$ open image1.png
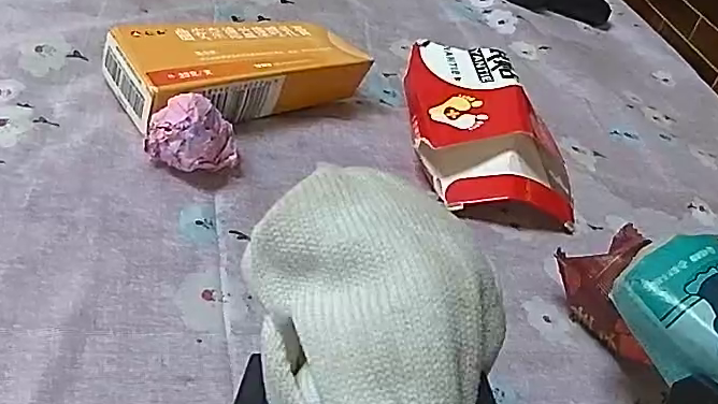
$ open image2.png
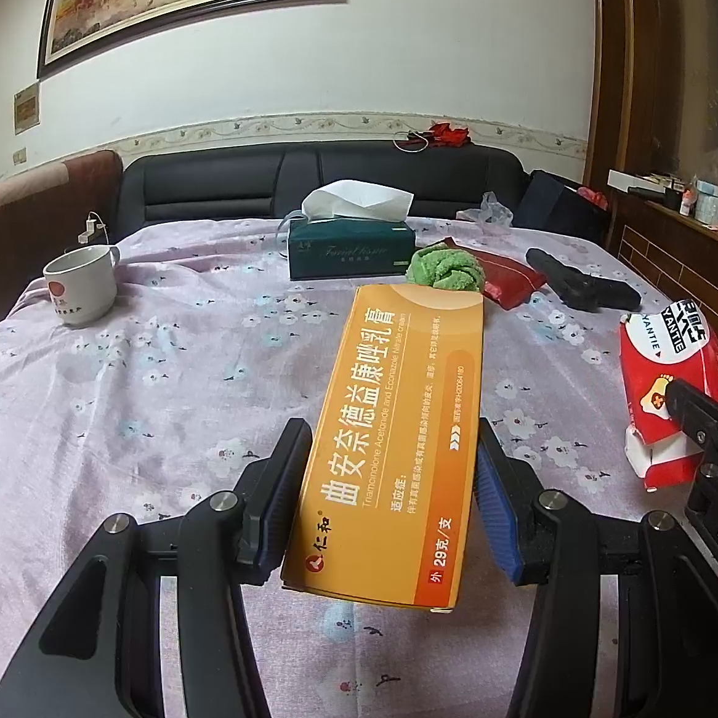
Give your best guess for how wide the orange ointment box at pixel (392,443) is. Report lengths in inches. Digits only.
1.8
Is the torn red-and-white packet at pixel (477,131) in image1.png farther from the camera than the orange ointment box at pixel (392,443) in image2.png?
yep
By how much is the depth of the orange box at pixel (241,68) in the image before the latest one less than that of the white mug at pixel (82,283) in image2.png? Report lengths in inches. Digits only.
1.5
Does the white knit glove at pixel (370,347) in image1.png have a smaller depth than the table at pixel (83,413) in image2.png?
yep
